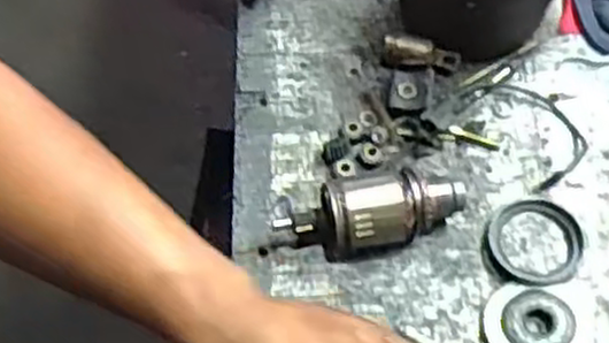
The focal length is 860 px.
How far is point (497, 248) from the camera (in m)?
0.63
